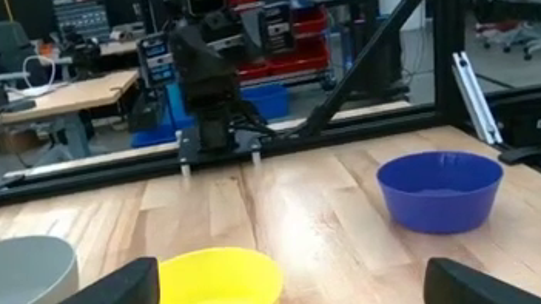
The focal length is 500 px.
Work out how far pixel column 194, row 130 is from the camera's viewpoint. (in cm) That's 87.2 cm.
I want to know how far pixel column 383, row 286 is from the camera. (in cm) Depth: 41.1 cm.
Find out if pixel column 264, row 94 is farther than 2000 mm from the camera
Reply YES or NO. YES.
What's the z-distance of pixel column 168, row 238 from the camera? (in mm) I'd estimate 551 mm.
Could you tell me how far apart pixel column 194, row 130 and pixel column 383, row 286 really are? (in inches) About 21.0 in.
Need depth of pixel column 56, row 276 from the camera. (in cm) 43.4 cm.
